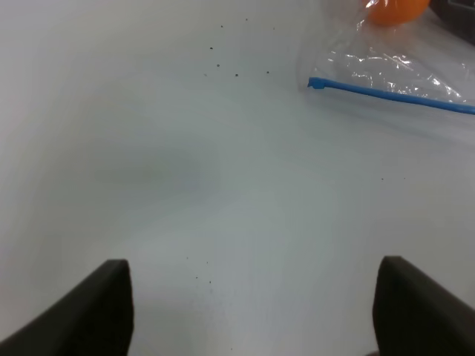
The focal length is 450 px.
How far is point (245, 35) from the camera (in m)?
0.508
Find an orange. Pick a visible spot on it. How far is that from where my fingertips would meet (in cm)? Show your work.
Where the fingertips would meet: at (253, 290), depth ≈ 12.4 cm
Orange: at (397, 11), depth ≈ 52.4 cm
Ahead = object depth - fingertip depth = 52.4 - 12.4 = 40.0 cm
Right of the fingertips ≈ 17.6 cm
Down from the fingertips ≈ -22.5 cm
Straight-line distance = √(ahead² + right² + down²) = √(40.0² + 17.6² + (-22.5)²) = 49.2 cm
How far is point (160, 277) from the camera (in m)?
0.366
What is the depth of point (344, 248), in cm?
39.1
